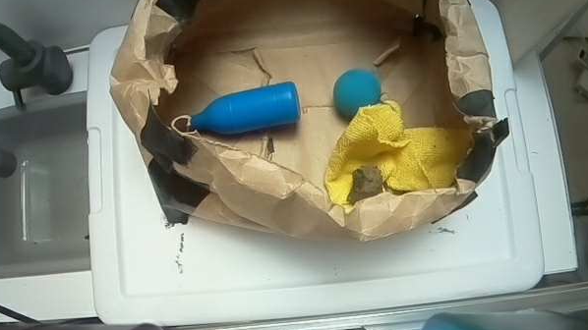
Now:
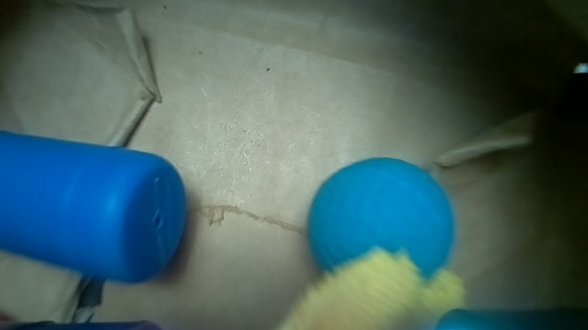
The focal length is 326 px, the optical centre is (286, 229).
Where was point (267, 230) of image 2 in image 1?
[324, 109]
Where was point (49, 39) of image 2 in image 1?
[222, 67]
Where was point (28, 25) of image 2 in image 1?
[210, 64]
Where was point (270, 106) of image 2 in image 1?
[310, 68]
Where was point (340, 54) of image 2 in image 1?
[329, 42]
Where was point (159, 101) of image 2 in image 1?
[271, 77]
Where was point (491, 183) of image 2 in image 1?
[398, 68]
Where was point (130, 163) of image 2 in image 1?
[286, 83]
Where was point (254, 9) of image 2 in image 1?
[294, 36]
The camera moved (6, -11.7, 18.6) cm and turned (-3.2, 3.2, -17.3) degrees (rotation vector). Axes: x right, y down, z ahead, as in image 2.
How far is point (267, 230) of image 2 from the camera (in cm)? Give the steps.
In image 1: (324, 109)
Lens distortion: small
With the camera's turn undone = (324, 109) rotated by (3.2, -3.2, 17.3) degrees = (344, 104)
Shift in y = 104 − 230 = -126 px
Pixels from centre = 104 − 229 = -125 px
Depth = (focal length × move down − pixels from centre × move ahead) / shift = (326 × (-11.7) − (-125) × 18.6) / (-126) = (-3814.2 − (-2325)) / (-126) = -1489.2 / (-126) = 11.8 cm
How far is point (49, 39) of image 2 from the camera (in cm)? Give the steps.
In image 1: (222, 67)
Lens distortion: too large to triangulate
Estimated depth ≈ 10.8 cm
